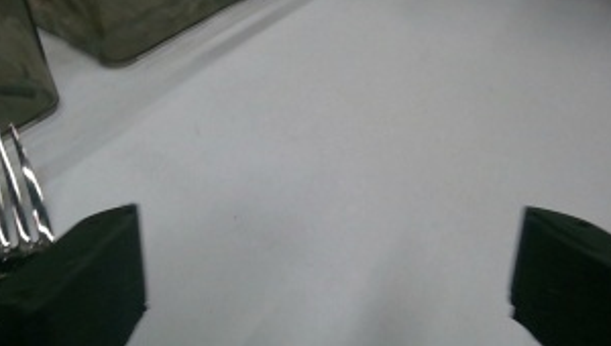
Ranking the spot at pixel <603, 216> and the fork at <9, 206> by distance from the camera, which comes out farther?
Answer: The more distant is the spot at pixel <603, 216>.
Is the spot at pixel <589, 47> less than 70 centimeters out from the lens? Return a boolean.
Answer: true
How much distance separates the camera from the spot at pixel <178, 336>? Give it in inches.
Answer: 5.2 inches, roughly.
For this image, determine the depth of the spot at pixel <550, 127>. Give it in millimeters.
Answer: It's roughly 235 millimeters from the lens.
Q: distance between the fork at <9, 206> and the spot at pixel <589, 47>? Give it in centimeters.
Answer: Close to 34.1 centimeters.
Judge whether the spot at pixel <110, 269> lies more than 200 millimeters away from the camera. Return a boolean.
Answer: false
